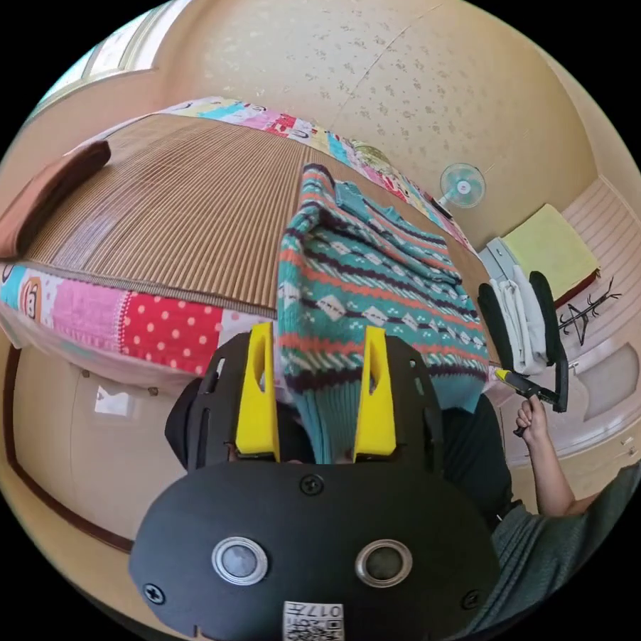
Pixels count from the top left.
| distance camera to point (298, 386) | 8.9 inches. |
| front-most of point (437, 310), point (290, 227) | Point (290, 227). |
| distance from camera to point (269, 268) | 11.8 inches. |
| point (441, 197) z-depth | 58.6 inches. |
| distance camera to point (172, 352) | 7.9 inches. |
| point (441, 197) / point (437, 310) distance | 69.6 inches. |
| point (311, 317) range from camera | 10.4 inches. |
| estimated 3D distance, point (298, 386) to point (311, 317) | 3.6 inches. |
